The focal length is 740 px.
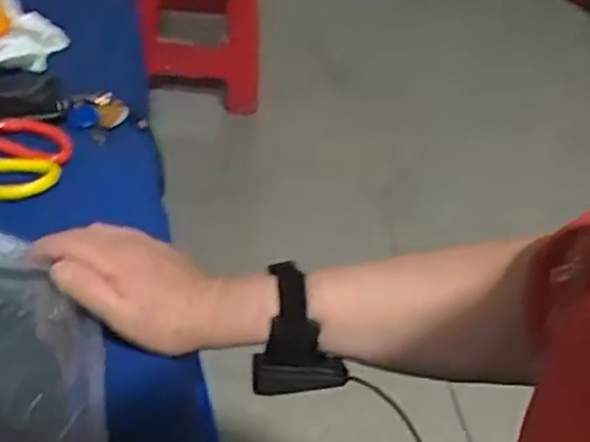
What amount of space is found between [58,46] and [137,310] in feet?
1.433

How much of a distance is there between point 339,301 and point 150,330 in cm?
13.3

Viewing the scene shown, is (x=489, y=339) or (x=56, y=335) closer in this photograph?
(x=56, y=335)

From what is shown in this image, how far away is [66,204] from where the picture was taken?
2.455 feet

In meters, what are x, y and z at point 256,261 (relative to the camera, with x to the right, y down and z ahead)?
(-0.077, 0.080, 1.448)

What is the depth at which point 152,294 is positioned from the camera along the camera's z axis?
19.77 inches

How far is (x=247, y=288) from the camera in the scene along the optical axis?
523mm

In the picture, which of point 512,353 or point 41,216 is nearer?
point 512,353

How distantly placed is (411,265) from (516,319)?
7.3 cm

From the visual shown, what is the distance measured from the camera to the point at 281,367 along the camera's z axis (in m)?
0.553

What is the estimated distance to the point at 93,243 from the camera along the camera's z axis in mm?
516

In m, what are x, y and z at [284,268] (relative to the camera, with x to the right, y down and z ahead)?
(-0.008, 0.035, 0.538)

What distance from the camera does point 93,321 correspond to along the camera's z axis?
1.621 feet

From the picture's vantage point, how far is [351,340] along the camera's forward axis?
522 millimetres

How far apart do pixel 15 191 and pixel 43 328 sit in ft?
0.686

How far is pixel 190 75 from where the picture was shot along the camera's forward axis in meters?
2.125

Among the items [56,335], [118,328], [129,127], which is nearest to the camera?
[56,335]

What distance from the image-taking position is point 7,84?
2.505 ft

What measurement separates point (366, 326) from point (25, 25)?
0.523 m

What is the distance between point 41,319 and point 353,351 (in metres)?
0.216

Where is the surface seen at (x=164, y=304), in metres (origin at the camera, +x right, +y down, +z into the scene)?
(-0.090, 0.058, 0.502)

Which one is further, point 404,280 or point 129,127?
point 129,127

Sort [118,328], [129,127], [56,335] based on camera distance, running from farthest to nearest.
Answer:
1. [129,127]
2. [118,328]
3. [56,335]
